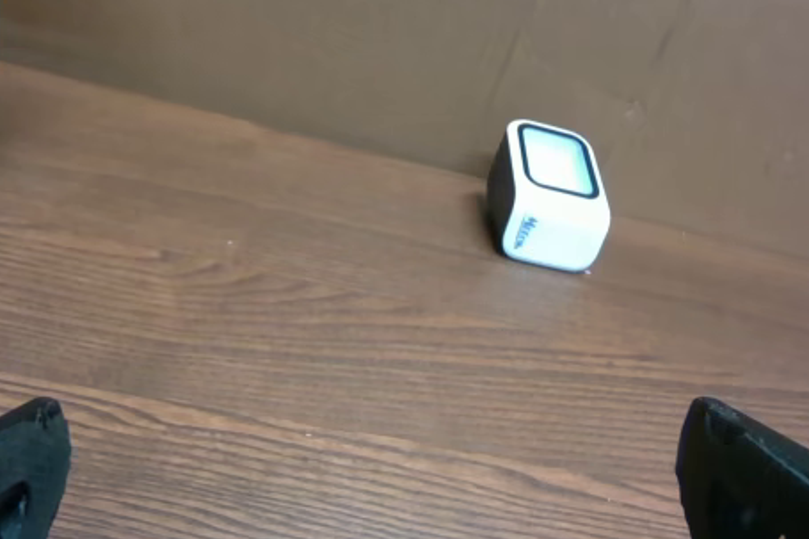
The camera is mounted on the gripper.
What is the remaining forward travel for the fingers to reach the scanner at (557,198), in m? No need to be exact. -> 0.38 m
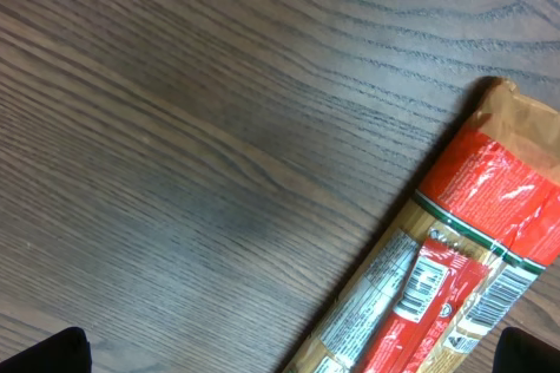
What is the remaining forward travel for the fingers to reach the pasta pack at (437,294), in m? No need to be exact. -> 0.08 m
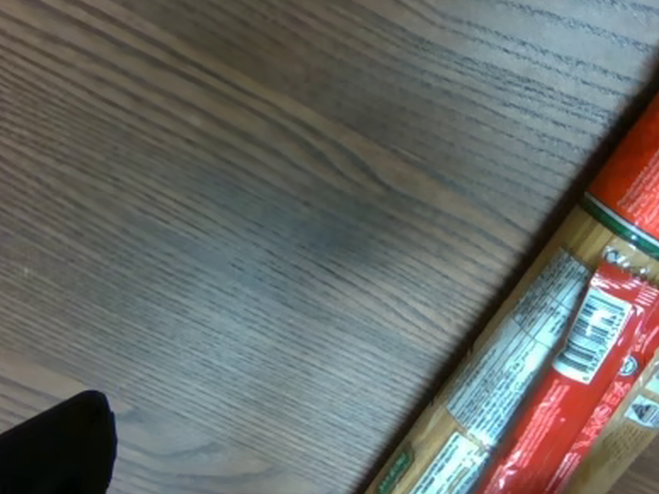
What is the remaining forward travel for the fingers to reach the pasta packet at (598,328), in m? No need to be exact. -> 0.09 m
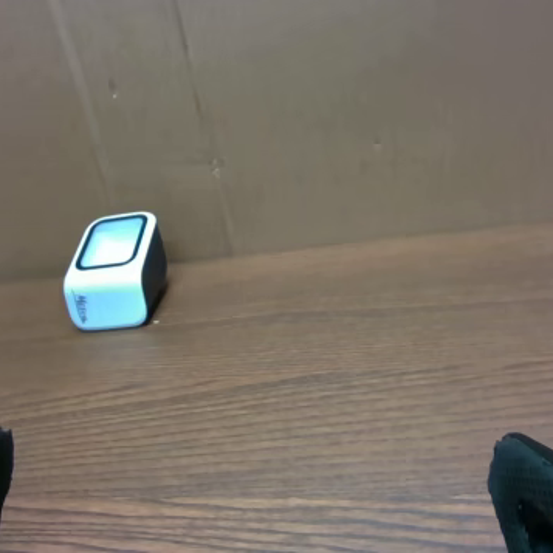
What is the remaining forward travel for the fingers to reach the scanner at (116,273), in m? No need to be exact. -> 0.40 m
